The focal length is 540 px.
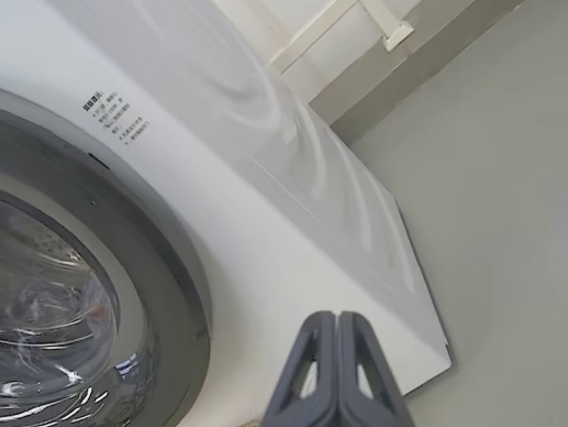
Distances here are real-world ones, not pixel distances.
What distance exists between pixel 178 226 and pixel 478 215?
473 millimetres

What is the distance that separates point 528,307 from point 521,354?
61mm

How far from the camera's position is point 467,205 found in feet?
2.651

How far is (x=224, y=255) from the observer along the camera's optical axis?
507 millimetres

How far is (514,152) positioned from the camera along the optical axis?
81.1 centimetres

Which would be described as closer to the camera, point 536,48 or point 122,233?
point 122,233

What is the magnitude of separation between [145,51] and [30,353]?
1.298 feet

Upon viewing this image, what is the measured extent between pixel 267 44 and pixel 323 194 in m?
0.736

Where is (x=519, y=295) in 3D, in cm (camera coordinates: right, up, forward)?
(27.9, -9.8, 62.0)

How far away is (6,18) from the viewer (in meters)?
0.396

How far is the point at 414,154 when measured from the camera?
3.397 feet

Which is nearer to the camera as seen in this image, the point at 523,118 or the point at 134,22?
the point at 134,22

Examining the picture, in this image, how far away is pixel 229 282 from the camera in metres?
0.525

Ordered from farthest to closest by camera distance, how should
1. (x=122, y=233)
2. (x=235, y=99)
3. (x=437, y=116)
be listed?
(x=437, y=116) > (x=235, y=99) > (x=122, y=233)

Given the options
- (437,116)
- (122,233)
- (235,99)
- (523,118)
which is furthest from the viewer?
(437,116)

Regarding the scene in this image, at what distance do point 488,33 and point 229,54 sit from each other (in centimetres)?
74.7

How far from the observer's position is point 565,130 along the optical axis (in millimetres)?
755

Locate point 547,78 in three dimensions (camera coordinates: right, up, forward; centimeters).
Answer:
(43.7, 22.3, 87.5)

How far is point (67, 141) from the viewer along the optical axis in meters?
0.440

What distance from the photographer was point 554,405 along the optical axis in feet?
1.635

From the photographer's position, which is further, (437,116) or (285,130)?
(437,116)

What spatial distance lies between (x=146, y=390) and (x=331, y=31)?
3.048 ft

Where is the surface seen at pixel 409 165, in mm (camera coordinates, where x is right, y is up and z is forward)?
(240, 91, 1025)
